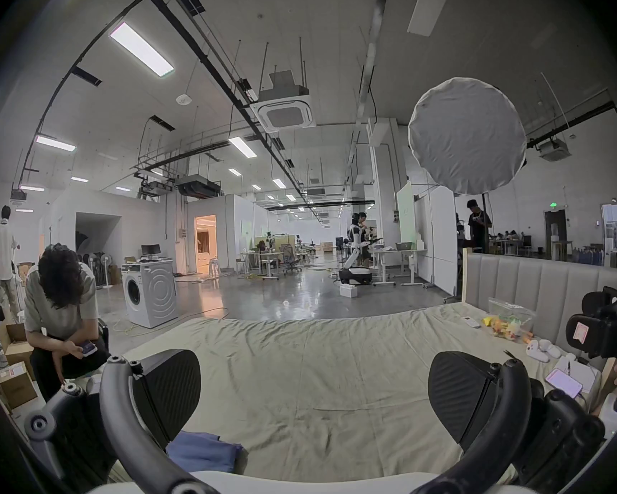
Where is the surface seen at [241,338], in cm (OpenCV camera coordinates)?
(-35.3, 47.7, 96.7)

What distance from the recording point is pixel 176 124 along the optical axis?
4.96 m

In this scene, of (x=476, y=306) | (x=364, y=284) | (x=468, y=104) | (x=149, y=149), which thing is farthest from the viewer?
(x=149, y=149)

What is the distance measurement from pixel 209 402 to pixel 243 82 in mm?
5994

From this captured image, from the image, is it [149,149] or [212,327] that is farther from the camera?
[149,149]

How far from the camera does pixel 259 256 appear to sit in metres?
6.53

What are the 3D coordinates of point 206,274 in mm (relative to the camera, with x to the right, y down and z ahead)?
(-3614, 947, 6639)

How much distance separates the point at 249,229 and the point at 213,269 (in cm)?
214.3

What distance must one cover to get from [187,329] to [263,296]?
112.12 inches

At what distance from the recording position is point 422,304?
2.51 m

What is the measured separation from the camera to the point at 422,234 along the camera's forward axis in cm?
377.1

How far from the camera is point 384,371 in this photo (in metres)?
0.61

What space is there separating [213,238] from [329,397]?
7695 mm

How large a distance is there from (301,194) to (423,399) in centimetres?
789.6

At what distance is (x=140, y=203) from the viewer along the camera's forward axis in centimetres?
554.1

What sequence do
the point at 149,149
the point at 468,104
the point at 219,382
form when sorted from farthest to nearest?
the point at 149,149
the point at 468,104
the point at 219,382

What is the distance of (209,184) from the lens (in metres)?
6.59

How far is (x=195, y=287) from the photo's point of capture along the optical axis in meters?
4.86

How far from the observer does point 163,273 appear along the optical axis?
2.27 metres

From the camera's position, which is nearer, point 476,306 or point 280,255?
point 476,306

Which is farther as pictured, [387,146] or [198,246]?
[198,246]

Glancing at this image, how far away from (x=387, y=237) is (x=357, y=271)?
2.17 metres

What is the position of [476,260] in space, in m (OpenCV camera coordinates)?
(1.059, 0.082, 0.998)
